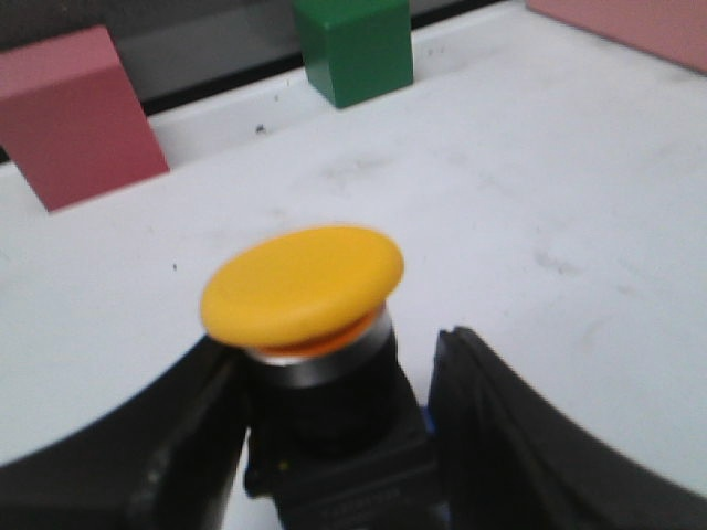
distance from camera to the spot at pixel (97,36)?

26.2 cm

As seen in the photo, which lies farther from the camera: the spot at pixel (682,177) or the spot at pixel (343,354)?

the spot at pixel (682,177)

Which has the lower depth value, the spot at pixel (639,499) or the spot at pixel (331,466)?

the spot at pixel (639,499)

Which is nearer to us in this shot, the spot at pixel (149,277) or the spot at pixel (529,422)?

the spot at pixel (529,422)

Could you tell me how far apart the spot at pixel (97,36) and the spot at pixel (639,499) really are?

28.3 cm

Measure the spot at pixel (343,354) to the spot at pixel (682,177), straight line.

18.4 cm

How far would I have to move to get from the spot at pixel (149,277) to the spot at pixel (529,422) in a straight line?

16.9 cm

